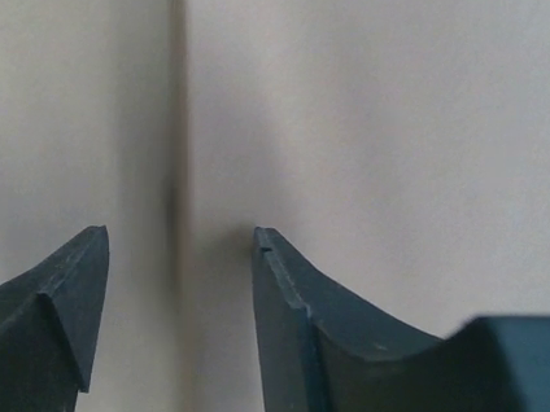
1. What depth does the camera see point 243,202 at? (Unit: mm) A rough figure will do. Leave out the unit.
203
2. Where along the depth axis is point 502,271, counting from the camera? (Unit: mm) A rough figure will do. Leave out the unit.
231
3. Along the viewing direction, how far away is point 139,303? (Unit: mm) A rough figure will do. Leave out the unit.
208
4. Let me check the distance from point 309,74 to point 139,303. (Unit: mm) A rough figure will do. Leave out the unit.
105
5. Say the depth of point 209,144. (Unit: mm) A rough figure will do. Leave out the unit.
200
